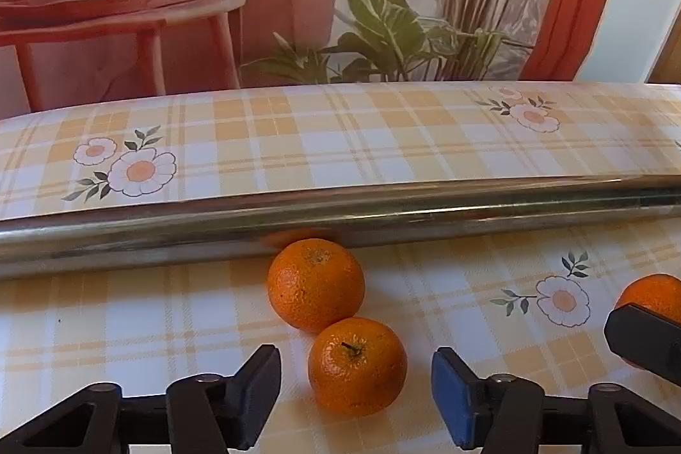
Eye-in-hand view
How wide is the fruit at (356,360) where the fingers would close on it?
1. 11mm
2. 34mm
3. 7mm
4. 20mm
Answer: 2. 34mm
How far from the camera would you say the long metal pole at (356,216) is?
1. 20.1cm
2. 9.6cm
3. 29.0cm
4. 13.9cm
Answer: 1. 20.1cm
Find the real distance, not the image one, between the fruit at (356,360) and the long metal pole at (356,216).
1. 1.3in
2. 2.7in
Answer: 2. 2.7in
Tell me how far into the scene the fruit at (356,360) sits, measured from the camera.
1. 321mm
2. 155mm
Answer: 2. 155mm
